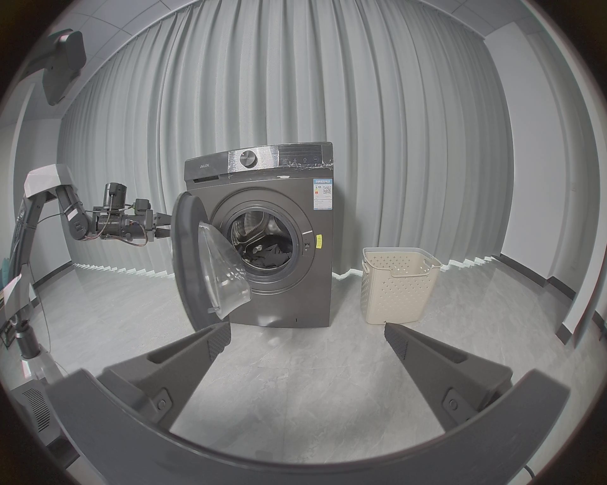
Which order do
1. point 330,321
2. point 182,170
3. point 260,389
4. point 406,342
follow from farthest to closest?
point 182,170 → point 330,321 → point 260,389 → point 406,342

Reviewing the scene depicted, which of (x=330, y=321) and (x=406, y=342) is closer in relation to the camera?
(x=406, y=342)

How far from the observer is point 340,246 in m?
1.195

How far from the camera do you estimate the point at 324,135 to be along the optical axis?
97.6cm

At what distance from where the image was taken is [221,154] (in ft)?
1.725

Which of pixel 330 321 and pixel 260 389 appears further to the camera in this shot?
pixel 330 321

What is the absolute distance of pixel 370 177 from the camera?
1.046m

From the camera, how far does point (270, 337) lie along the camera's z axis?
2.420ft

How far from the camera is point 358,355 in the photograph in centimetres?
61.6

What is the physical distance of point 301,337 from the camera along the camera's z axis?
73.9 cm

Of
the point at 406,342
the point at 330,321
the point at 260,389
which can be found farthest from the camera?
the point at 330,321

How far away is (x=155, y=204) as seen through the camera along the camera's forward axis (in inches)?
41.95

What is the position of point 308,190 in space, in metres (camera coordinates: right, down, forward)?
(0.017, -0.183, 0.558)

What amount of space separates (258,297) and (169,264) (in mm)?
1152

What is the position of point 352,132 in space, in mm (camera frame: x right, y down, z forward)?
(325, -736, 944)

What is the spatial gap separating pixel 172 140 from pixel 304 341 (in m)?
1.638

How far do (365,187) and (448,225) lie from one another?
0.842 meters

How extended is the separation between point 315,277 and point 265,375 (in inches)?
18.20

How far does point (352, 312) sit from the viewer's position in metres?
0.885

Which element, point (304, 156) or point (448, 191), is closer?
point (304, 156)

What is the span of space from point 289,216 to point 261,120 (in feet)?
2.653

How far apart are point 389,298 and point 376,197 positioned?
712 millimetres

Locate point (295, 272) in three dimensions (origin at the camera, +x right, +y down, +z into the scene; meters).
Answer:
(-0.035, 0.125, 0.674)
